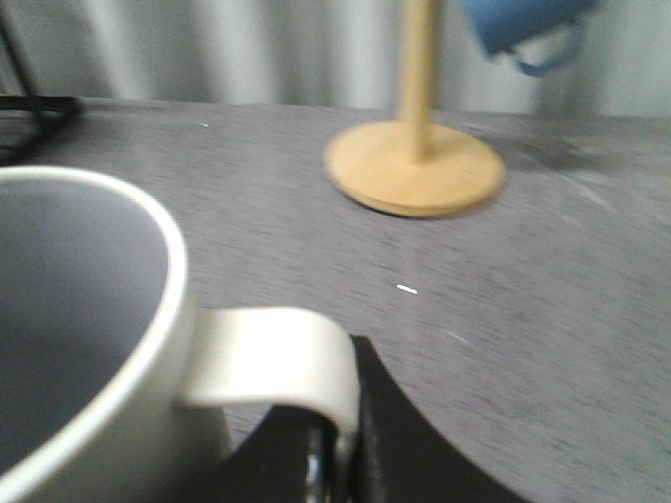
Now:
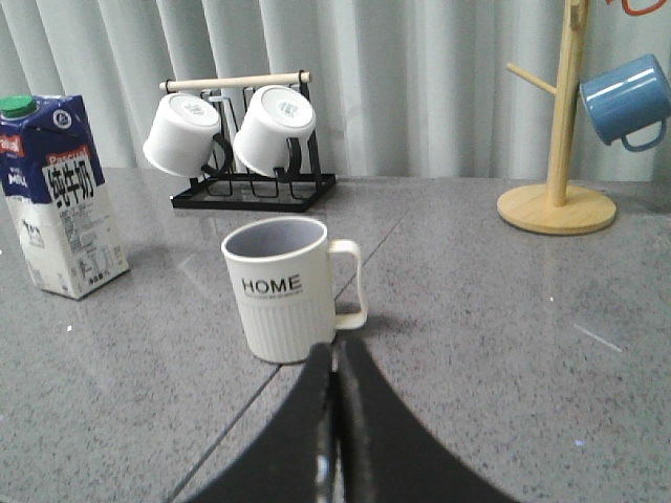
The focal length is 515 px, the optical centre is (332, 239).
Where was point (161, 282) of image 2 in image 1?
out of view
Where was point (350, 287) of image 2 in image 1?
hidden
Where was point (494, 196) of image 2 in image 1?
[326, 140]
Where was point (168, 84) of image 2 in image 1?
out of view
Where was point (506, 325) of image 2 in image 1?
hidden
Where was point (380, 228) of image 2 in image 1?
hidden
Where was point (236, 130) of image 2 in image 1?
out of view
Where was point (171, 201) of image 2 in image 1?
out of view
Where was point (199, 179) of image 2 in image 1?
out of view
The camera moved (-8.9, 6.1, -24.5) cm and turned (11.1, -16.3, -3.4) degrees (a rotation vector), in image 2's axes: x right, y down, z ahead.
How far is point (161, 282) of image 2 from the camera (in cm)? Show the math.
In image 1: out of view, so can't triangulate
Estimated depth: about 56.4 cm
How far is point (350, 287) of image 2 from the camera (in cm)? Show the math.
In image 1: hidden, so can't triangulate
Estimated depth: about 50.8 cm
